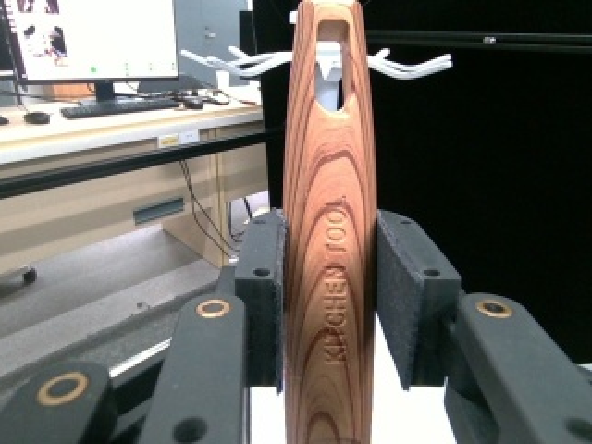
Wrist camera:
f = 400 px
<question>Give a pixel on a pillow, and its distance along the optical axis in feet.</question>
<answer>This image doesn't seem to have a pillow in it.</answer>
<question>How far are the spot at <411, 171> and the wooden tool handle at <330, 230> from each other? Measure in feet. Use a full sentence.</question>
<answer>The wooden tool handle at <330, 230> lies at a distance from the spot at <411, 171> of about 4.0 feet.</answer>
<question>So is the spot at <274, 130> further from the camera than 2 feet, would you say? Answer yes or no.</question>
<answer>Yes</answer>
